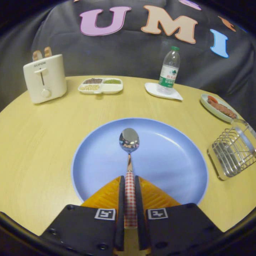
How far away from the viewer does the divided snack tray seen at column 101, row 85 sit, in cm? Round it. approx. 37 centimetres
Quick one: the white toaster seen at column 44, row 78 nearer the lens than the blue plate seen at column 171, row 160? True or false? false
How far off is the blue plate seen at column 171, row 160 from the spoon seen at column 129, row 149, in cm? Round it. approx. 7 centimetres
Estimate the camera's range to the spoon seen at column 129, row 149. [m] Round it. approx. 0.19 metres
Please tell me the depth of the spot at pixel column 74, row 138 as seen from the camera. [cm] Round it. approx. 21 centimetres
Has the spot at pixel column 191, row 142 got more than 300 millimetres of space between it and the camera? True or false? false
